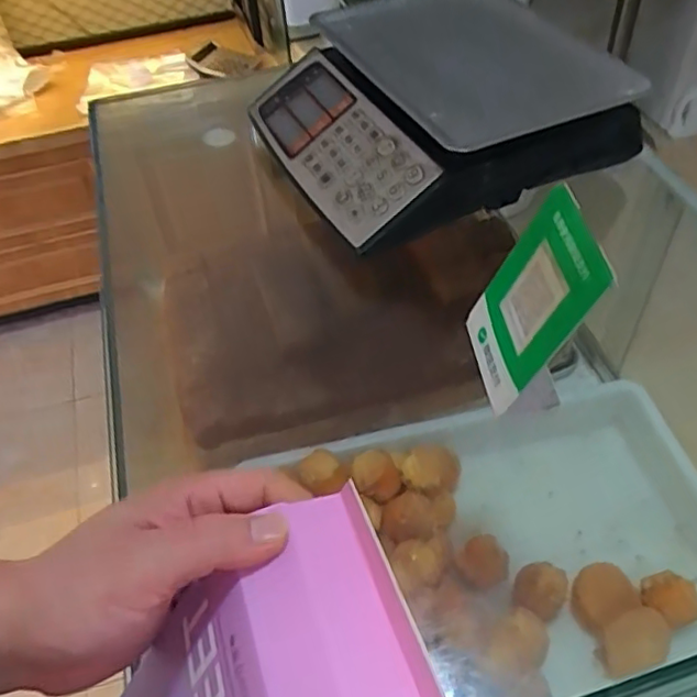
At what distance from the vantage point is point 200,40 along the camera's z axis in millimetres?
1964

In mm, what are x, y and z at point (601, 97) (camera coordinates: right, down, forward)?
(259, -257, 677)

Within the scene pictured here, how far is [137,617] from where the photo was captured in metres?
0.25

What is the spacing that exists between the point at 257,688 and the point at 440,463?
581 mm

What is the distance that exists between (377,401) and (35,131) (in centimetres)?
130.4

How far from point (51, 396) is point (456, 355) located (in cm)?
147.0

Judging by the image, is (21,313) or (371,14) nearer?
(371,14)

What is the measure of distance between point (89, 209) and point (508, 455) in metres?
1.39

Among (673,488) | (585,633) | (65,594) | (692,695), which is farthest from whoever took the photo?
(673,488)

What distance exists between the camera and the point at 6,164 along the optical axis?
5.421ft

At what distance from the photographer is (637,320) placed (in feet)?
3.00

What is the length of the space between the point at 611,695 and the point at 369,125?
563mm

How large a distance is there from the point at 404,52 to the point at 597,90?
30.3cm

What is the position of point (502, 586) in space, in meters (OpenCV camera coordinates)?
(0.180, 0.278, 0.772)

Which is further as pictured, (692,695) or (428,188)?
(428,188)

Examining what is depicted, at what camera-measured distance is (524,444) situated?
89.8 cm

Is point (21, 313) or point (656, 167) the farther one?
point (21, 313)

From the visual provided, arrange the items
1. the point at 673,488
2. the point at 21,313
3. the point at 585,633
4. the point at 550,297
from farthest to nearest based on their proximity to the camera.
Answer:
1. the point at 21,313
2. the point at 673,488
3. the point at 585,633
4. the point at 550,297

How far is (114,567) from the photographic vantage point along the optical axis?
249 mm

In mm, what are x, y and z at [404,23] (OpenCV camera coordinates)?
(72, -419, 853)

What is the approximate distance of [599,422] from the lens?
0.89 m

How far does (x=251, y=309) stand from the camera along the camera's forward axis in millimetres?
965

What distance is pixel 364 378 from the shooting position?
0.87m
